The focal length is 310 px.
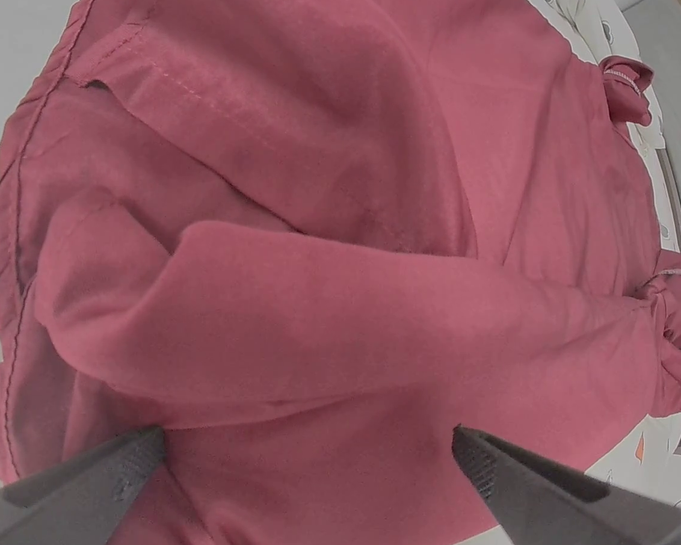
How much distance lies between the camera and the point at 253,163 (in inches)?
2.90

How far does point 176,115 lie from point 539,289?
15.3 cm

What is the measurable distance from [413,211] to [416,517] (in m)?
0.102

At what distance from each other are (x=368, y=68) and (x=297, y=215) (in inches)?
1.58

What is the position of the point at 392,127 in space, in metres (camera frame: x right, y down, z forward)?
(0.014, -0.037, 0.076)

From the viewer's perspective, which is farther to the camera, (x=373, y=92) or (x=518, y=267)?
(x=518, y=267)

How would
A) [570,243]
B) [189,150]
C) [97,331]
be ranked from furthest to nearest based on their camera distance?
[570,243]
[189,150]
[97,331]

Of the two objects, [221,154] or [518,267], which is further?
[518,267]

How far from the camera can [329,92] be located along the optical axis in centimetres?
7.3

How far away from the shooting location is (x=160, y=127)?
0.066 m

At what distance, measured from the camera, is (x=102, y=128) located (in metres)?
0.057

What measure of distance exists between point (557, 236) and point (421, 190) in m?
0.127

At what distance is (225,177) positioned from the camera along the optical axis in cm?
7.1

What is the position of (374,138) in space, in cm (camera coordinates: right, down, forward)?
(0.9, -3.5, 7.9)

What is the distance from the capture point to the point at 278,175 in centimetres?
7.6

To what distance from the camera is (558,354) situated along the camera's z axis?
5.71 inches

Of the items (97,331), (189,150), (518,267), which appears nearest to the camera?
(97,331)

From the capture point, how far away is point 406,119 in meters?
0.074

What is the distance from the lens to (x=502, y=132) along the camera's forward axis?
0.459 feet

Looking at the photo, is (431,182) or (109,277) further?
(431,182)

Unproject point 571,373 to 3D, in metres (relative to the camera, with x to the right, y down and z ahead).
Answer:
(0.128, 0.054, 0.147)

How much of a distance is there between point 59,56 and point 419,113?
0.104 meters
